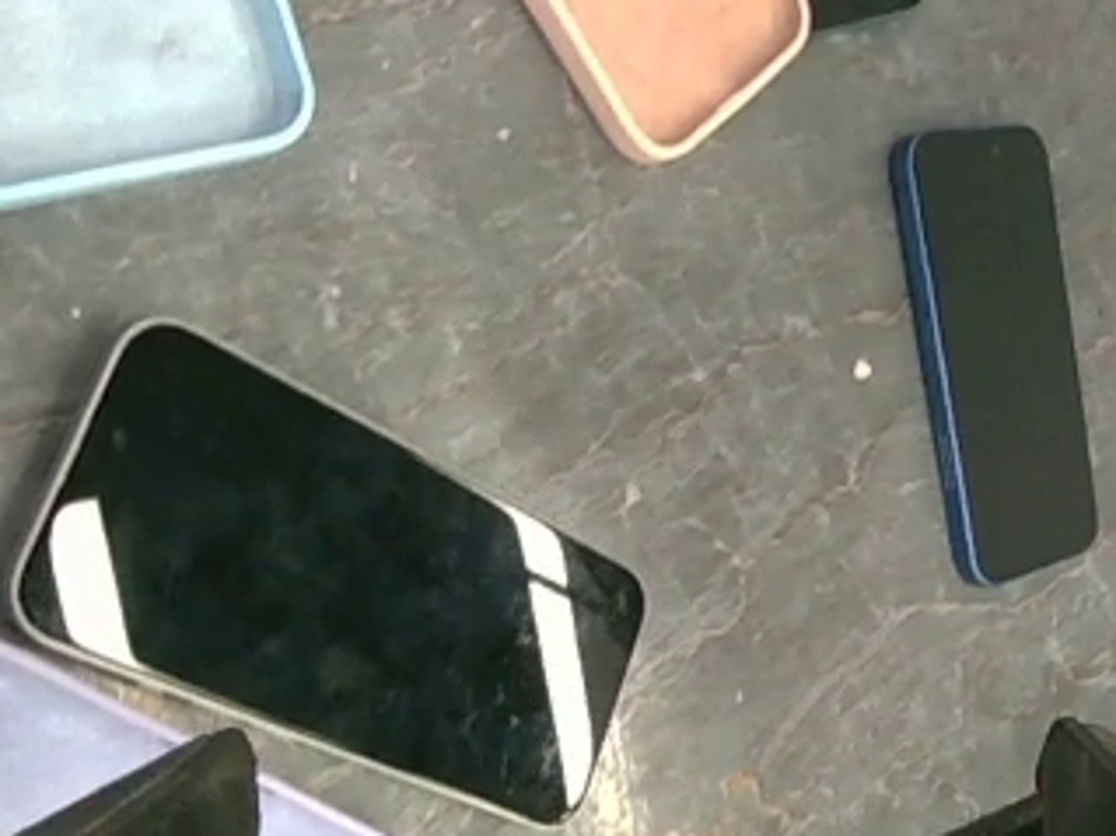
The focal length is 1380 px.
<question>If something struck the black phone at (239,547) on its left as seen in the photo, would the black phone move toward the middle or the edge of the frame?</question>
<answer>The middle</answer>
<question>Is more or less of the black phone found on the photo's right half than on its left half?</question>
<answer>Less</answer>
